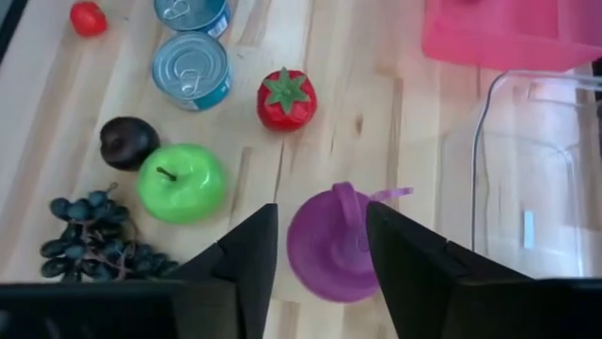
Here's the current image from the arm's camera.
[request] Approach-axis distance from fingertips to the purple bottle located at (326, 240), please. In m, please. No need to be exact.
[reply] 0.03
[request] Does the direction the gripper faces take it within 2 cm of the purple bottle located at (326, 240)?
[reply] No
